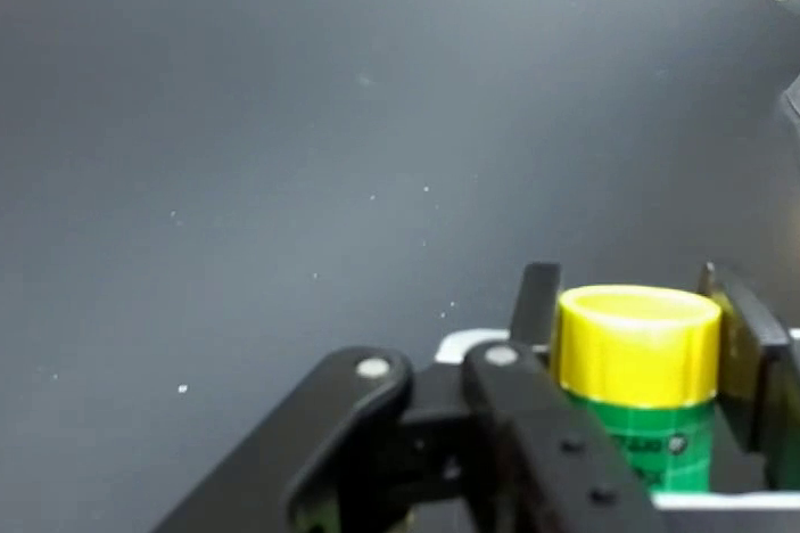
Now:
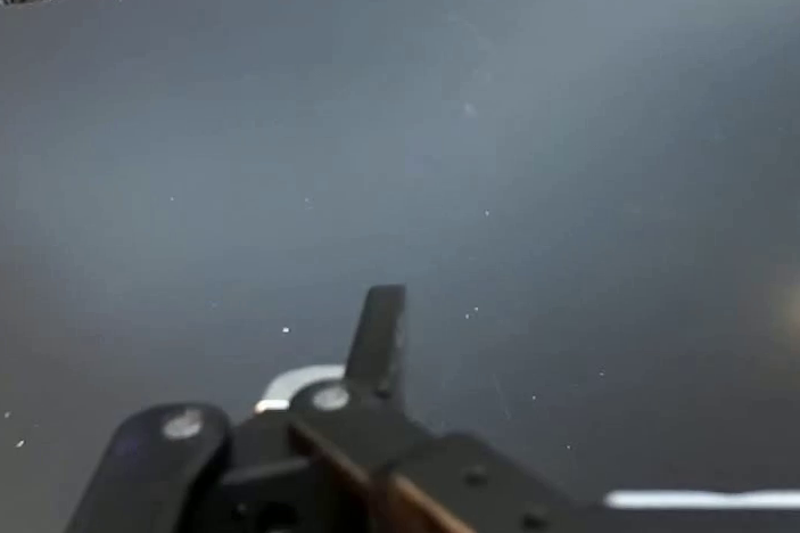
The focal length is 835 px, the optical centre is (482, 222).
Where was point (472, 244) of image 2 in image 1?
[421, 228]
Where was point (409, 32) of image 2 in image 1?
[263, 10]
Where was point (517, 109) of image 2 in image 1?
[424, 74]
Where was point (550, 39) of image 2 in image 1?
[437, 0]
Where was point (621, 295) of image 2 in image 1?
[625, 252]
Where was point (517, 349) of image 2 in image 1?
hidden
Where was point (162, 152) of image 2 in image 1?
out of view
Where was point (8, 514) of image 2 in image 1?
out of view
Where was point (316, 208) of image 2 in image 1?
[192, 222]
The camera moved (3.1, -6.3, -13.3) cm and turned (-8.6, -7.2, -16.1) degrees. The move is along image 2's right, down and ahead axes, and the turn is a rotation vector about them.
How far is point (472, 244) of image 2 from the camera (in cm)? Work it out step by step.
Match in image 1: (421, 228)
Lens distortion: small
Corrected for the turn = (421, 228) rotated by (8.6, 7.2, 16.1) degrees = (543, 101)
Shift in y = 101 - 244 = -143 px
Pixels from centre = 101 - 222 = -121 px
Depth = (focal length × move down - pixels from centre × move ahead) / shift = (835 × (-6.3) - (-121) × (-13.3)) / (-143) = (-5260.5 - 1609.3) / (-143) = -6869.8 / (-143) = 48.0 cm
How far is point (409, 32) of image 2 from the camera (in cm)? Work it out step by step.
Match in image 1: (263, 10)
Lens distortion: small
Corrected for the turn = (263, 10) rotated by (8.6, 7.2, 16.1) degrees = (449, -163)
Shift in y = -163 - 32 = -195 px
Pixels from centre = -163 - 222 = -385 px
Depth = (focal length × move down - pixels from centre × move ahead) / shift = (835 × (-6.3) - (-385) × (-13.3)) / (-195) = (-5260.5 - 5120.5) / (-195) = -10381 / (-195) = 53.2 cm
